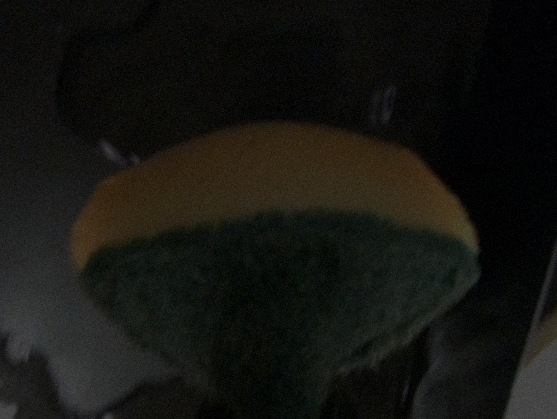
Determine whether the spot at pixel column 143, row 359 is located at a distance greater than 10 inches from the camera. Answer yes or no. no
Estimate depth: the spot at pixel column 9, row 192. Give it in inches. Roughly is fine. 6 inches
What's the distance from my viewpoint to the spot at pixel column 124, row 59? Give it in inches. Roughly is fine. 5 inches
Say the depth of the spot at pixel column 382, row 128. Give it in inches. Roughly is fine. 5 inches
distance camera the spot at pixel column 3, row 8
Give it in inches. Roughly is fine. 5 inches
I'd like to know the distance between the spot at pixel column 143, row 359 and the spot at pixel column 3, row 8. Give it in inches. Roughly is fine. 4 inches
